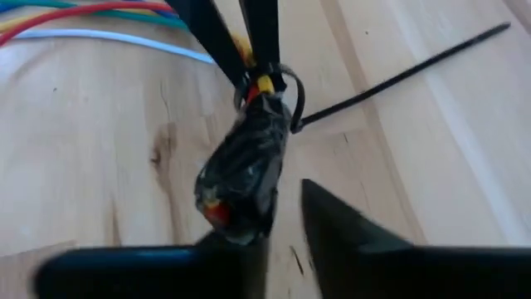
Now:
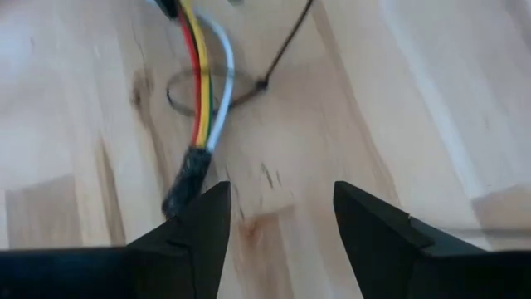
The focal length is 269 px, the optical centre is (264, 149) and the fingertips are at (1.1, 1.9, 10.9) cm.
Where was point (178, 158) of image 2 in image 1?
[196, 230]
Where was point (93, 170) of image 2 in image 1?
[99, 237]
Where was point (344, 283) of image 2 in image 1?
out of view
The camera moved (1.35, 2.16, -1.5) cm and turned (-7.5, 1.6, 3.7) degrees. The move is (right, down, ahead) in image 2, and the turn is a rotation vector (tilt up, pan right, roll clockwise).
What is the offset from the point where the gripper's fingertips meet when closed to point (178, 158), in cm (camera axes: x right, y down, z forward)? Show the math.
Match in image 1: (196, 230)
Lens distortion: small
With the camera's turn undone = (196, 230) rotated by (7.5, -1.6, -3.7) degrees = (194, 198)
Shift in y = 198 − 158 = 40 px
Pixels from centre = 198 − 149 = 49 px
Depth = (focal length × move down − pixels from centre × move ahead) / shift = (269 × 2.16 − 49 × (-1.5)) / 40 = (581.04 − (-73.5)) / 40 = 654.54 / 40 = 16.4 cm
Right of the camera = (x − centre x) × depth / focal length = (178 − 264) × 16.4 / 269 = -5.2 cm
Down from the camera = (y − centre y) × depth / focal length = (158 − 149) × 16.4 / 269 = 0.5 cm
Offset = (right, down, depth) − fingertips = (-5.2, 0.5, 16.4) − (1.1, 1.9, 10.9) = (-6.3, -1.4, 5.5) cm
Between the fingers? no
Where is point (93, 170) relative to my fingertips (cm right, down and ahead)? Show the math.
Match in image 1: (99, 237)
Lens distortion: small
With the camera's turn undone = (99, 237) rotated by (7.5, -1.6, -3.7) degrees = (100, 211)
Shift in y = 211 − 170 = 41 px
Pixels from centre = 211 − 149 = 62 px
Depth = (focal length × move down − pixels from centre × move ahead) / shift = (269 × 2.16 − 62 × (-1.5)) / 41 = (581.04 − (-93)) / 41 = 674.04 / 41 = 16.4 cm
Right of the camera = (x − centre x) × depth / focal length = (93 − 264) × 16.4 / 269 = -10.4 cm
Down from the camera = (y − centre y) × depth / focal length = (170 − 149) × 16.4 / 269 = 1.3 cm
Offset = (right, down, depth) − fingertips = (-10.4, 1.3, 16.4) − (1.1, 1.9, 10.9) = (-11.5, -0.6, 5.5) cm
Between the fingers? no
